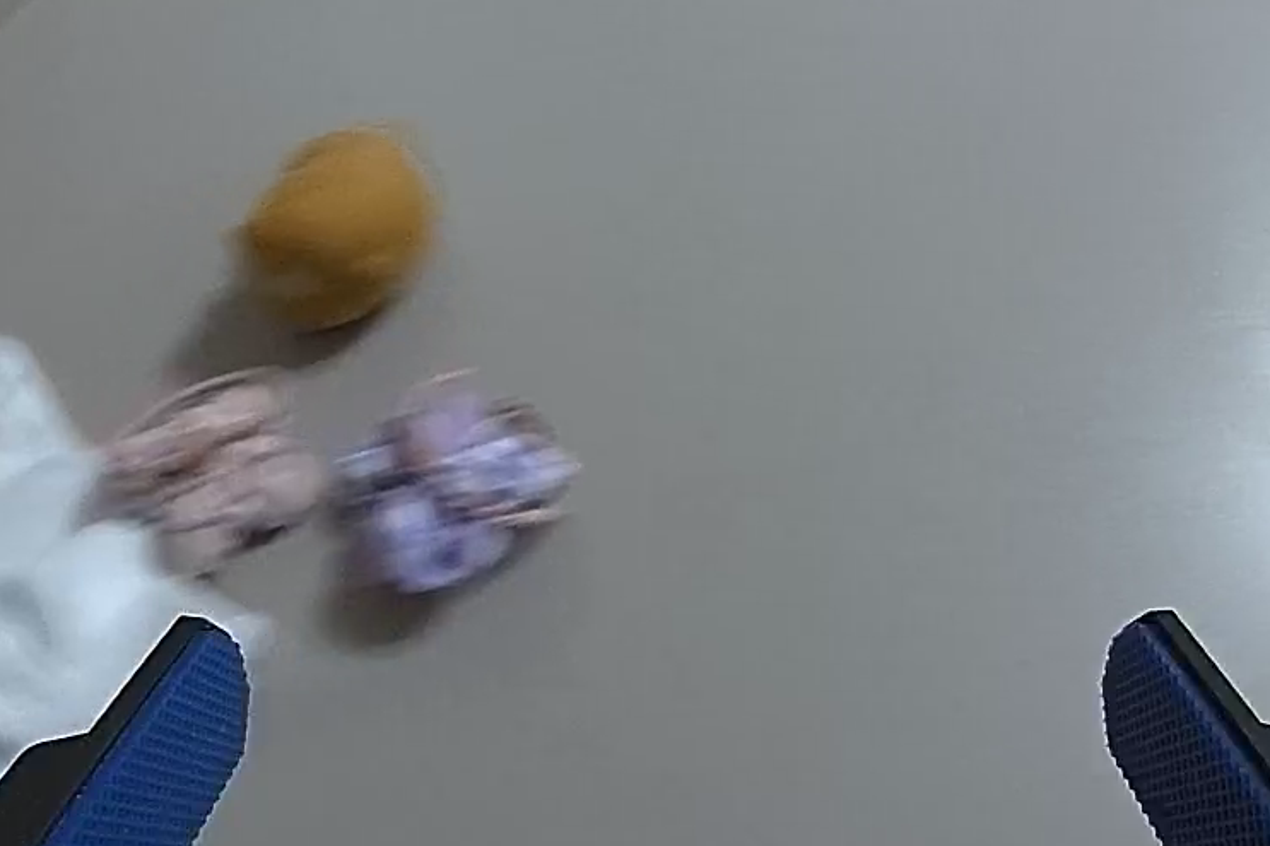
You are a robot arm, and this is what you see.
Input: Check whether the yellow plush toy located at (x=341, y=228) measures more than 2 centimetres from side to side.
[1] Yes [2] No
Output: [1]
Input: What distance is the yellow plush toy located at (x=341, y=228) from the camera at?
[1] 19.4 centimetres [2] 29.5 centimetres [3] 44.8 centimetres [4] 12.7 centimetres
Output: [1]
